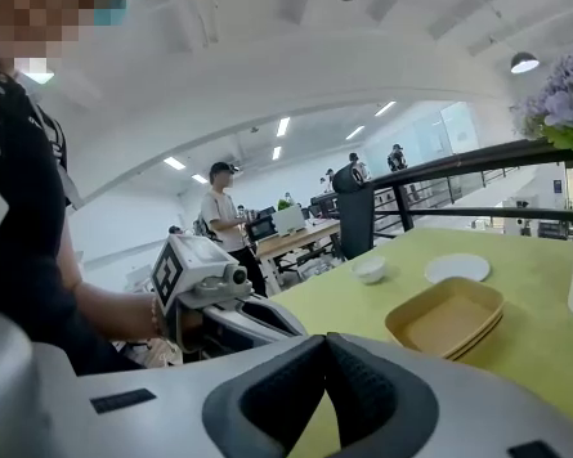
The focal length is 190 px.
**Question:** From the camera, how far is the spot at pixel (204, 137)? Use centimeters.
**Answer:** About 215.6 centimeters.

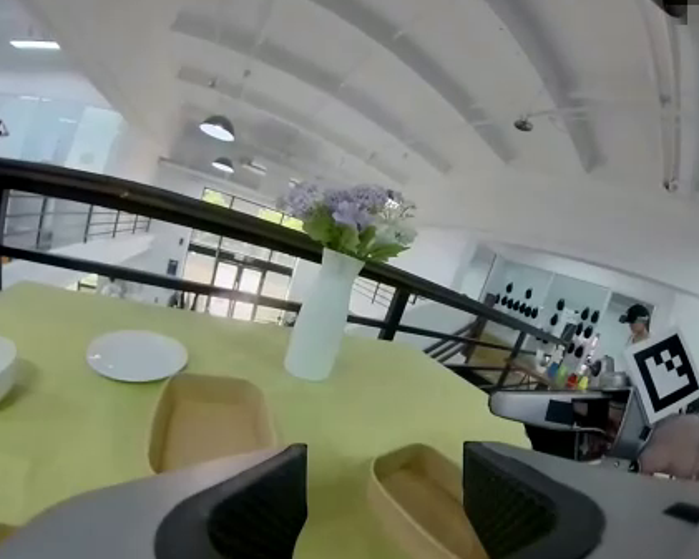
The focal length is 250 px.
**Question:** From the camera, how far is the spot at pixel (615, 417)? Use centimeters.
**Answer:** About 11.5 centimeters.

